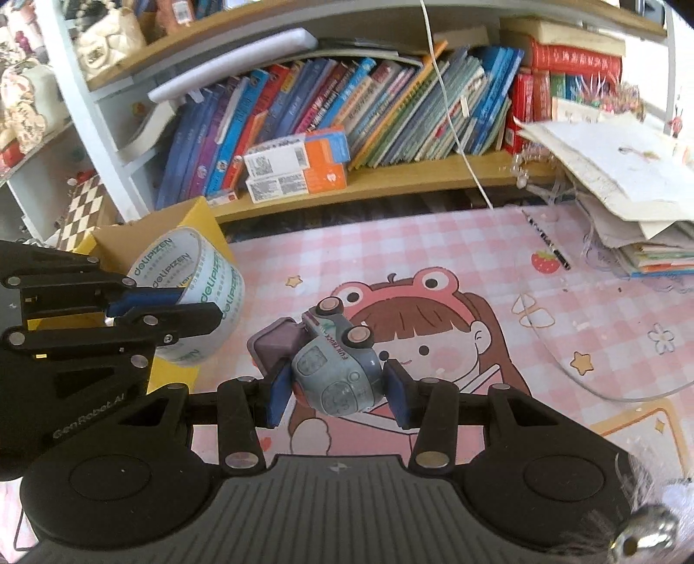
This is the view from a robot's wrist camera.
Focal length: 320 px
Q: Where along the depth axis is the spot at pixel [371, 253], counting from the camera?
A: 39.9 centimetres
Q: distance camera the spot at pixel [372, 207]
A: 50.7 centimetres
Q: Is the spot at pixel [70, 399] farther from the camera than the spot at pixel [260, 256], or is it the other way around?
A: the spot at pixel [260, 256]
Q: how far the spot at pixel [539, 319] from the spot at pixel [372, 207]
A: 31.7 centimetres
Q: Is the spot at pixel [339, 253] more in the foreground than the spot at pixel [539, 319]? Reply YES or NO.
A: NO
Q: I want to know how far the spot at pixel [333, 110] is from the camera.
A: 41.7 centimetres
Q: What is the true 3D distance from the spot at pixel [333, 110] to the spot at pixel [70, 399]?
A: 46.0 centimetres
